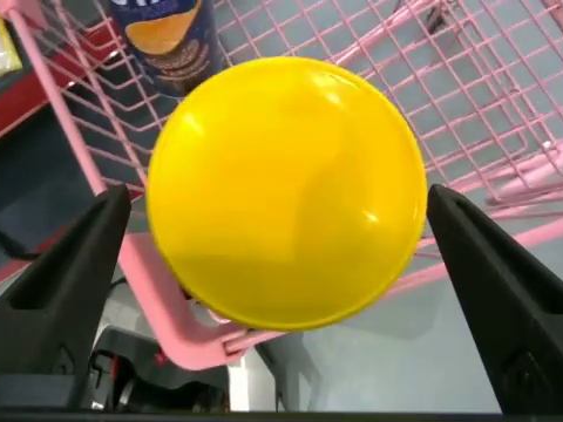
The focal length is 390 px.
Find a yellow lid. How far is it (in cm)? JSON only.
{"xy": [283, 141], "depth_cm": 10.7}
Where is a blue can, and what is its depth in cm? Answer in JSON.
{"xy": [160, 29], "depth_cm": 23.9}
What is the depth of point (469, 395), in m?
0.85
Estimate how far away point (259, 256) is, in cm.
10.3
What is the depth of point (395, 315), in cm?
85.9
